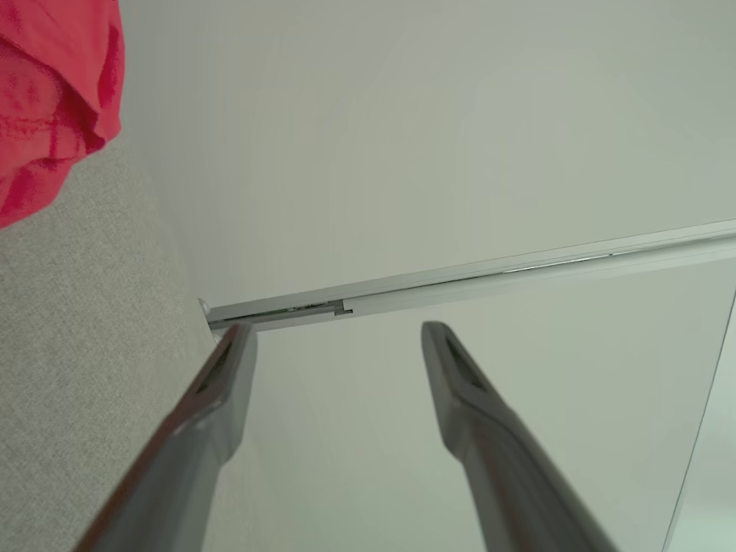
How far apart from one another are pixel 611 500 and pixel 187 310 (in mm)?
1172

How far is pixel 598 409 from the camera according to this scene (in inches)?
36.18

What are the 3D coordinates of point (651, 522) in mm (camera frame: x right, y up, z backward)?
(772, -670, -1095)

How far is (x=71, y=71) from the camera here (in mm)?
118

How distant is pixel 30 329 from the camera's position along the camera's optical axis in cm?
17.6

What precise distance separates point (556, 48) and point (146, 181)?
59.9 cm

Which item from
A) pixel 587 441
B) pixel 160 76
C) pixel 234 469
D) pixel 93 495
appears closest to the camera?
pixel 93 495

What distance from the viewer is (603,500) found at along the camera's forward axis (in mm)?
1035

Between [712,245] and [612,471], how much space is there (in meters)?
0.579

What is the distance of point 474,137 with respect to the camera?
673 mm

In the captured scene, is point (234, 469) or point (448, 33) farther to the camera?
point (448, 33)

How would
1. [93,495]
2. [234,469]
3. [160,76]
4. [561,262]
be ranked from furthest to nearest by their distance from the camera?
[561,262]
[160,76]
[234,469]
[93,495]

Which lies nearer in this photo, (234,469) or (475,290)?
(234,469)

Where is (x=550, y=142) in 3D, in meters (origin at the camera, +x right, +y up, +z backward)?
(0.289, 0.212, -0.688)

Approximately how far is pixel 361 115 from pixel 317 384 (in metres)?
0.505

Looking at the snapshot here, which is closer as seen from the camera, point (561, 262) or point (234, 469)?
point (234, 469)

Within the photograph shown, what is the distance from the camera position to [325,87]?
624 millimetres

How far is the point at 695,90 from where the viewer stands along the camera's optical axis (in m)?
0.673

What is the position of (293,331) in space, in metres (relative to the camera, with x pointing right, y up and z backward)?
(-0.142, -0.106, -0.781)

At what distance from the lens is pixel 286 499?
942 mm

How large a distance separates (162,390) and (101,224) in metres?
0.118

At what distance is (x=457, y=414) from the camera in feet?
0.260

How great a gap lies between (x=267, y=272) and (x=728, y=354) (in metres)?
0.980
